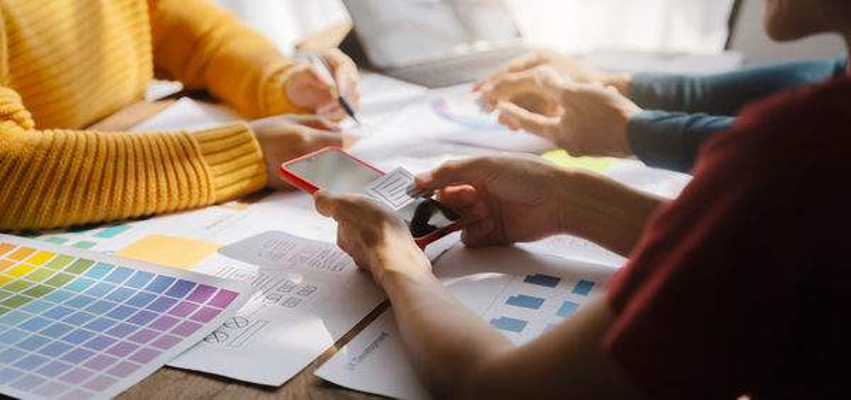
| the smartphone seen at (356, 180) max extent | 0.155 m |
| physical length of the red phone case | 0.147 m |
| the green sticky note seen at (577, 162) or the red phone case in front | the red phone case |
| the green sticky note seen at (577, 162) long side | 0.067 m |
